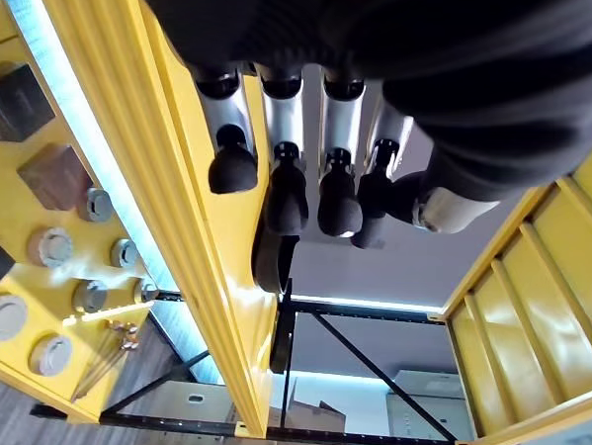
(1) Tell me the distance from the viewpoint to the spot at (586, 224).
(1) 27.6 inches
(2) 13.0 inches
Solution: (1)
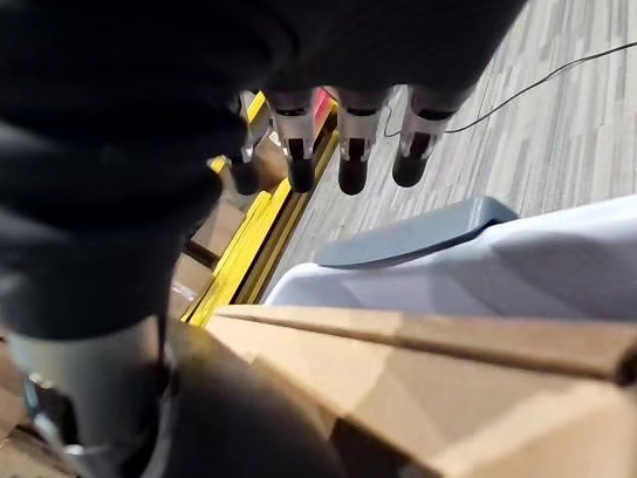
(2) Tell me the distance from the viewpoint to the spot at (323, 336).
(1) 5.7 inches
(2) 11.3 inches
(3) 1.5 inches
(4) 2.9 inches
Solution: (1)
